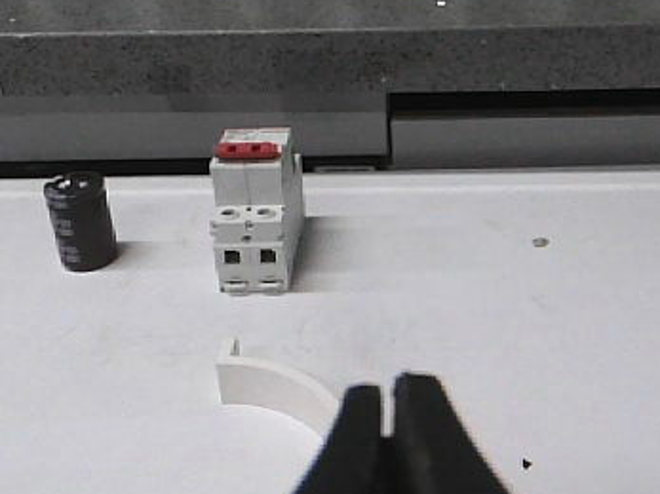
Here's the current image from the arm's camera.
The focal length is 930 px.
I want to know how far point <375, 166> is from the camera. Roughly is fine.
The camera is 0.60 metres from point <375, 166>.

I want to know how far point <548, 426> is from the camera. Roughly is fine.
The camera is 0.38 metres from point <548, 426>.

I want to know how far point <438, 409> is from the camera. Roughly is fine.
The camera is 0.10 metres from point <438, 409>.

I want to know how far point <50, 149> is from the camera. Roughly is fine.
The camera is 0.61 metres from point <50, 149>.

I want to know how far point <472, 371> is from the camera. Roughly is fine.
The camera is 0.41 metres from point <472, 371>.

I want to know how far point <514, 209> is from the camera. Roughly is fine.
The camera is 0.53 metres from point <514, 209>.

